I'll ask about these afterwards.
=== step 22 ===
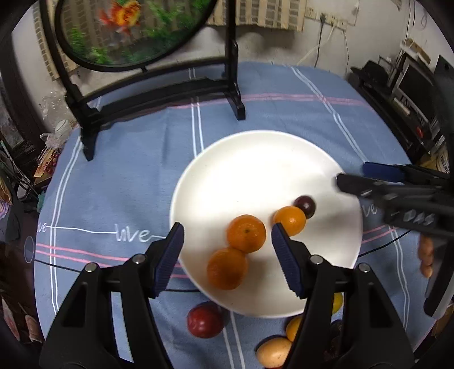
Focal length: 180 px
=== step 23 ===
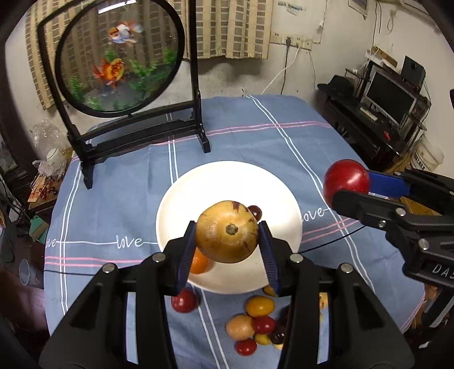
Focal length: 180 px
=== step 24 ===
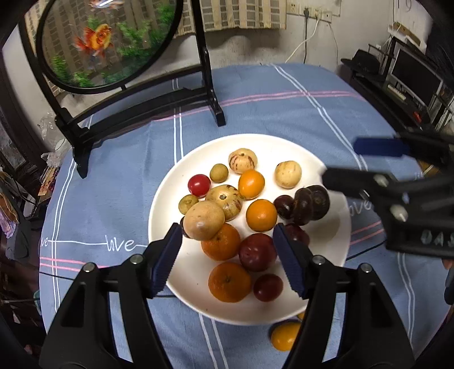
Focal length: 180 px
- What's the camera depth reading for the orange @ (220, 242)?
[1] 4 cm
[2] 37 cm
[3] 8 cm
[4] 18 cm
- [4] 18 cm
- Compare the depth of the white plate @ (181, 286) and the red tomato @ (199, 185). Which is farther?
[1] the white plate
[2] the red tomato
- [2] the red tomato
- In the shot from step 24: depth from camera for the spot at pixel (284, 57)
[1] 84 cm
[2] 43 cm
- [1] 84 cm
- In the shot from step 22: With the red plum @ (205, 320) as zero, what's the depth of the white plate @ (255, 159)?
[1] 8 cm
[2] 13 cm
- [2] 13 cm
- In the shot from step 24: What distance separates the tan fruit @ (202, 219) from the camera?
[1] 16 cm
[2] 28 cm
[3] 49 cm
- [1] 16 cm
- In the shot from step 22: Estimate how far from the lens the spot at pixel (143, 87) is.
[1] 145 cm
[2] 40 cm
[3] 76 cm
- [2] 40 cm
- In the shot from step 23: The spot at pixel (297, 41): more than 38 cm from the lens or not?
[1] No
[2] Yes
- [2] Yes
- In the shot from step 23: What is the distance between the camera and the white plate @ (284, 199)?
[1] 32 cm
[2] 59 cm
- [1] 32 cm
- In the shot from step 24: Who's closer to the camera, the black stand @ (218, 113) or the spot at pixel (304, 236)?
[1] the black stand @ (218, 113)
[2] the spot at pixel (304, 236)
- [2] the spot at pixel (304, 236)
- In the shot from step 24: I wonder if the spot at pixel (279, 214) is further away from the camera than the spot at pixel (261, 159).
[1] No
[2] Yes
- [1] No
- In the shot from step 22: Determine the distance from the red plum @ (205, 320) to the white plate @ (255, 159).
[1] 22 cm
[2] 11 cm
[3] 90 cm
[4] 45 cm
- [1] 22 cm
